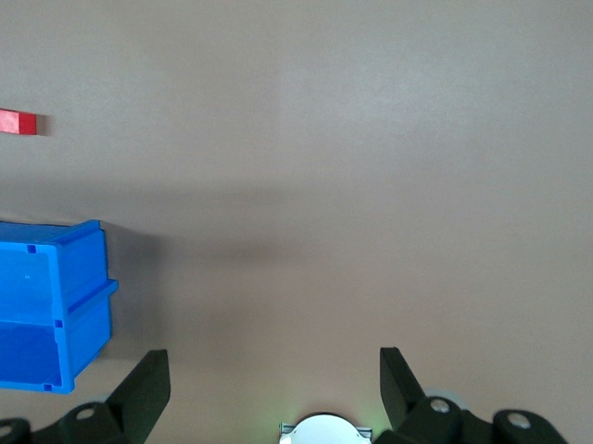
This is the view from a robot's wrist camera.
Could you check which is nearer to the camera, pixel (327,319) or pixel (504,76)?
pixel (504,76)
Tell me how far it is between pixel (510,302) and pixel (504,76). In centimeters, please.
around 38 cm
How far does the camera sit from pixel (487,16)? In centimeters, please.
around 53 cm
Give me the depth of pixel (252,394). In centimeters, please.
around 71 cm
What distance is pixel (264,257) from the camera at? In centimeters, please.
around 64 cm
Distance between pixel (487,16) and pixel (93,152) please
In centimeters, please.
around 67 cm
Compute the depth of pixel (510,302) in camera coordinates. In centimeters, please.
around 63 cm
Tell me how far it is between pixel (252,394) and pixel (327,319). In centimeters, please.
around 23 cm
